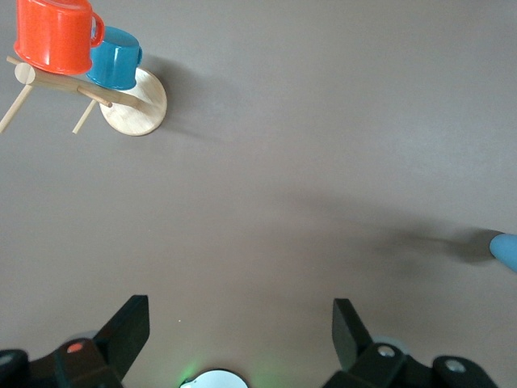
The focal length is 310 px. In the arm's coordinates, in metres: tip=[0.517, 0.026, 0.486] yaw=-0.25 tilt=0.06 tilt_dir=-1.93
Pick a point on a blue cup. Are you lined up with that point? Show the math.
Blue cup: at (117, 58)
Going straight down, the gripper lands at: (257, 192)
Offset right in the picture: about -0.200 m
Offset up in the picture: about 0.225 m
Picture right, in the arm's axes = (cos(yaw), sin(yaw)) = (cos(-0.25), sin(-0.25)) = (0.969, -0.247)
Picture up, in the arm's axes = (-sin(yaw), cos(yaw)) = (0.247, 0.969)
Move = offset right * picture right + offset up * picture up = -0.200 * (0.969, -0.247) + 0.225 * (0.247, 0.969) = (-0.138, 0.267) m
Goal = tip + move = (0.517, 0.026) + (-0.138, 0.267) = (0.379, 0.293) m
Length of the move = sqrt((-0.138)^2 + 0.267^2) = 0.301 m
Lined up (within 0.02 m)? 0.301 >= 0.02, so no
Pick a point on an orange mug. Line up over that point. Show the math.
Orange mug: at (54, 42)
Going straight down, the gripper lands at: (257, 192)
Offset right in the picture: about -0.206 m
Offset up in the picture: about 0.203 m
Picture right, in the arm's axes = (cos(yaw), sin(yaw)) = (cos(-0.25), sin(-0.25)) = (0.969, -0.247)
Picture up, in the arm's axes = (-sin(yaw), cos(yaw)) = (0.247, 0.969)
Move = offset right * picture right + offset up * picture up = -0.206 * (0.969, -0.247) + 0.203 * (0.247, 0.969) = (-0.149, 0.248) m
Goal = tip + move = (0.517, 0.026) + (-0.149, 0.248) = (0.368, 0.274) m
Length of the move = sqrt((-0.149)^2 + 0.248^2) = 0.289 m
Already lined up (within 0.02 m)? 0.289 >= 0.02, so no
